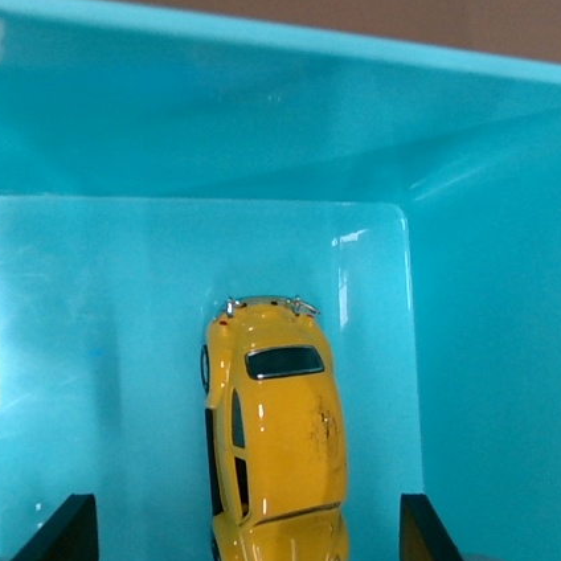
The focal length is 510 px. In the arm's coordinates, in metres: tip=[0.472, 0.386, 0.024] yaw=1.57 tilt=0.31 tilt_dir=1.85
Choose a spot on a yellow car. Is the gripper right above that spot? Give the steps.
Yellow car: at (275, 437)
Where the gripper would land: (249, 503)
Error right in the picture ~ 0.006 m
Error up in the picture ~ 0.023 m
Picture right, in the arm's axes = (cos(yaw), sin(yaw)) = (cos(1.57), sin(1.57)) = (0.001, 1.000)
Picture up, in the arm's axes = (-sin(yaw), cos(yaw)) = (-1.000, 0.001)
Move = error right * picture right + error up * picture up = 0.006 * (0.001, 1.000) + 0.023 * (-1.000, 0.001) = (-0.023, 0.006) m
Target = tip + move = (0.472, 0.386) + (-0.023, 0.006) = (0.449, 0.392) m
Length of the move = sqrt((-0.023)**2 + 0.006**2) = 0.024 m
Lined up (within 0.02 m)? 0.024 >= 0.02, so no
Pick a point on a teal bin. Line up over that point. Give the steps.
Teal bin: at (85, 171)
Where the gripper would land: (249, 503)
Error right in the picture ~ -0.048 m
Error up in the picture ~ 0.106 m
Picture right, in the arm's axes = (cos(yaw), sin(yaw)) = (cos(1.57), sin(1.57)) = (0.001, 1.000)
Picture up, in the arm's axes = (-sin(yaw), cos(yaw)) = (-1.000, 0.001)
Move = error right * picture right + error up * picture up = -0.048 * (0.001, 1.000) + 0.106 * (-1.000, 0.001) = (-0.106, -0.048) m
Target = tip + move = (0.472, 0.386) + (-0.106, -0.048) = (0.366, 0.338) m
Length of the move = sqrt((-0.106)**2 + (-0.048)**2) = 0.116 m
Lined up before moving (within 0.02 m)? 0.116 >= 0.02, so no
